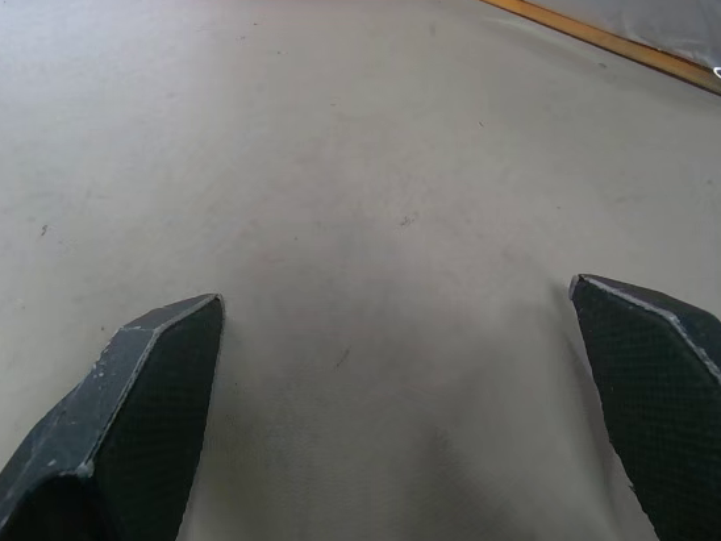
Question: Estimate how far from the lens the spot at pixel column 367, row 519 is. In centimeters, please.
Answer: approximately 8.5 cm

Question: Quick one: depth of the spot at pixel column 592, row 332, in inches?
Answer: approximately 3.6 in

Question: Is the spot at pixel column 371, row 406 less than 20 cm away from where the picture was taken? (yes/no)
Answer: yes

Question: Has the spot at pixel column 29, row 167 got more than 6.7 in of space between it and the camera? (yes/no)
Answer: no

